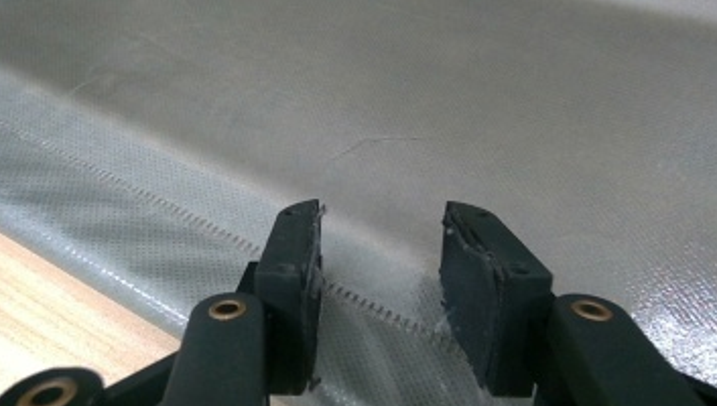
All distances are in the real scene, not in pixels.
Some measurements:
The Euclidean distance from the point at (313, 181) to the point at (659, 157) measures 10.4 cm.
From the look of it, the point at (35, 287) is 11.4 cm from the camera.
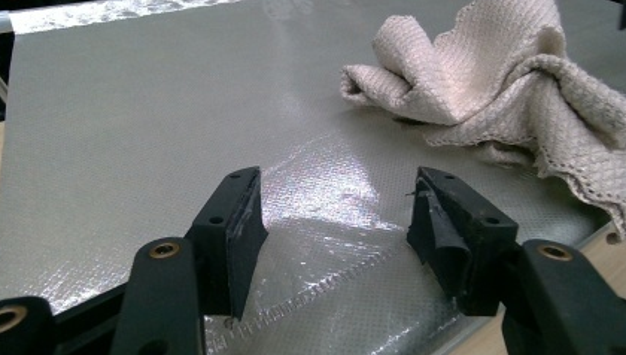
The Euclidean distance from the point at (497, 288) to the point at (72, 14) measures 27.1 cm.
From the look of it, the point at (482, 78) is 14.0 cm from the camera.
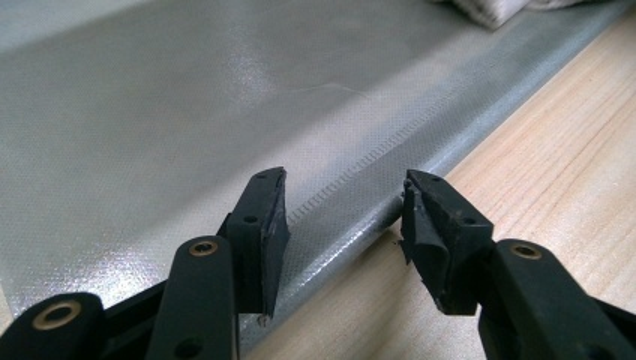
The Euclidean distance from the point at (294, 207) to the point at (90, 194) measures 6.4 cm.
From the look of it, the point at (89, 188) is 10.2 cm from the camera.
